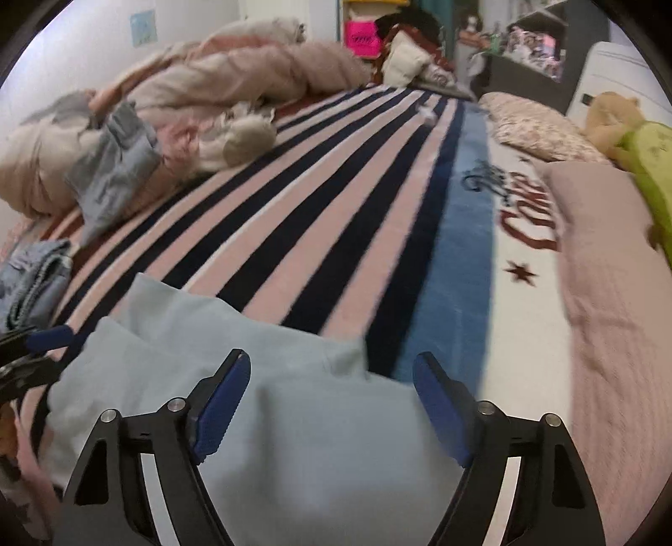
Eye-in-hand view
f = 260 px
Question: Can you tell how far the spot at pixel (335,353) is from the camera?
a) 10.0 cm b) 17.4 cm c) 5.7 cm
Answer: b) 17.4 cm

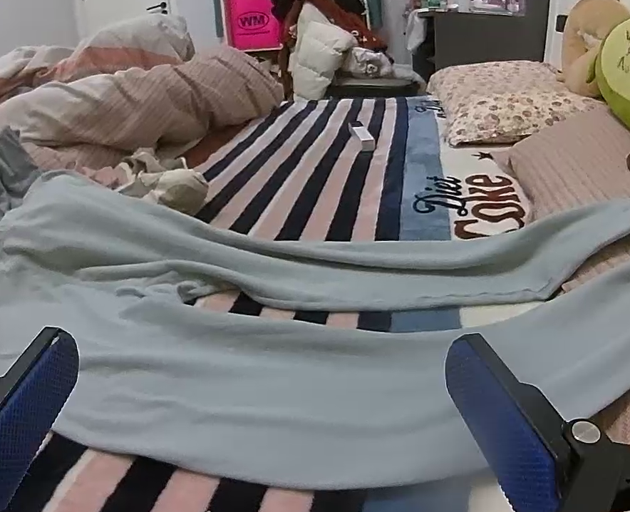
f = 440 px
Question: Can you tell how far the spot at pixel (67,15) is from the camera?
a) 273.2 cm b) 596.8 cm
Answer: a) 273.2 cm

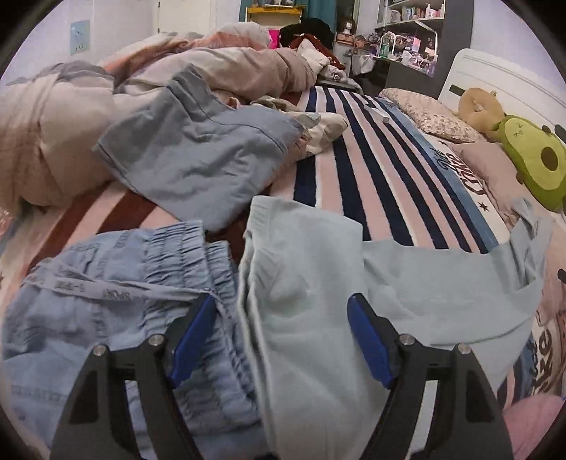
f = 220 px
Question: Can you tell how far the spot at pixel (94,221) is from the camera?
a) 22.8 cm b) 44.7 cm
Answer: a) 22.8 cm

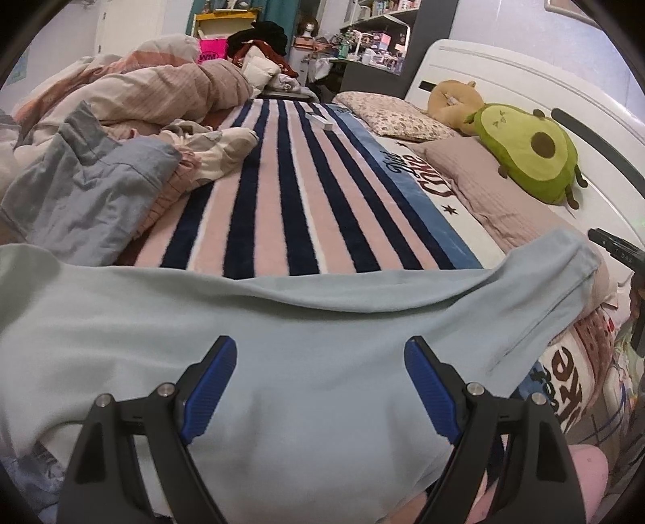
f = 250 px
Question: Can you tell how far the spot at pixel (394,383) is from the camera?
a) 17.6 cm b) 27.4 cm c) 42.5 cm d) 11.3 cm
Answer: a) 17.6 cm

